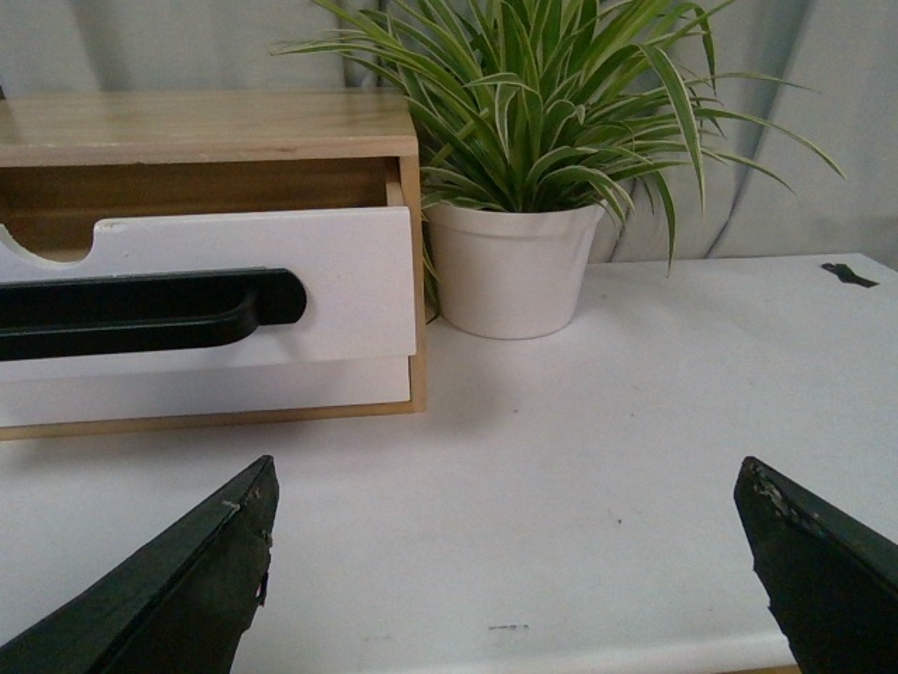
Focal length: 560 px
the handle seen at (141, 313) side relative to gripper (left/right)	left
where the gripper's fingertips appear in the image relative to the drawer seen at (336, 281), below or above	below
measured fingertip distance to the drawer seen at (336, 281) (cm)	19
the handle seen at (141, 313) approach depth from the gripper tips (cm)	16
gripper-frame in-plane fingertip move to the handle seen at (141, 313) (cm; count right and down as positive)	-15, 5
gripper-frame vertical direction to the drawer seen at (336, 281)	down
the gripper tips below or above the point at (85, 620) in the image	above
